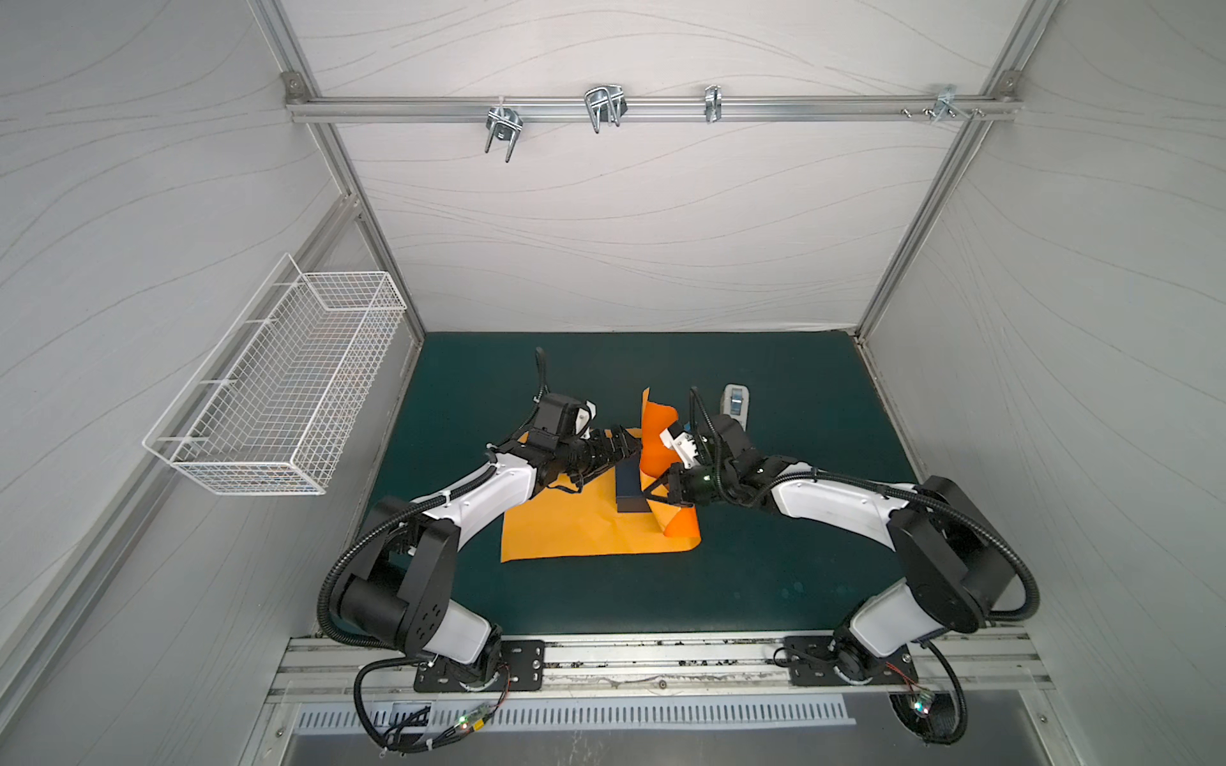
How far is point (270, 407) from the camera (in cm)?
69.4
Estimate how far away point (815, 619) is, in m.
0.820
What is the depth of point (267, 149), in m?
0.753
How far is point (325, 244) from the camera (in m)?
0.840
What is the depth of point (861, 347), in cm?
125.9
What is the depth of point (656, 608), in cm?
82.1
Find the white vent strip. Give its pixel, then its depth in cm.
(438, 718), 70.8 cm
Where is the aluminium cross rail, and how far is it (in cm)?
(301, 108), 79.1 cm
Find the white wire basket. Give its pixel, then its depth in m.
(270, 410), 0.693 m
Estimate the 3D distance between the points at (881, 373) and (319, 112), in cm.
135.2
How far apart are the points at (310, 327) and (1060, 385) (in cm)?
121.2
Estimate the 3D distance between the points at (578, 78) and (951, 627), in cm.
93.7
